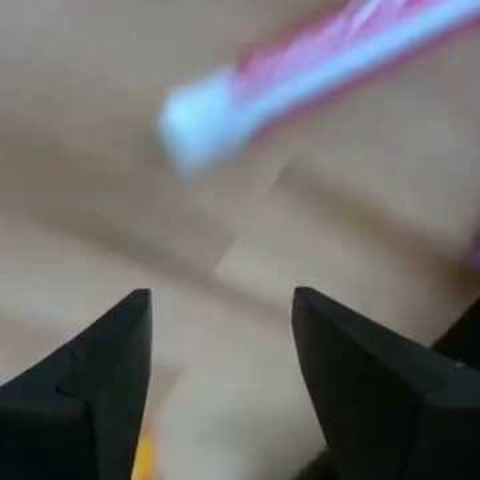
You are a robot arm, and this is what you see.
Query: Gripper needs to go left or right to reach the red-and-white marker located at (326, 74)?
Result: It's right for the red-and-white marker located at (326, 74).
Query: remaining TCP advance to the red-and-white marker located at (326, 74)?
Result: It's 0.2 in.
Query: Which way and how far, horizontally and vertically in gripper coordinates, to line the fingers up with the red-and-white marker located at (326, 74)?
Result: It's 0.8 in to the right and 2.2 in up in the gripper's frame.
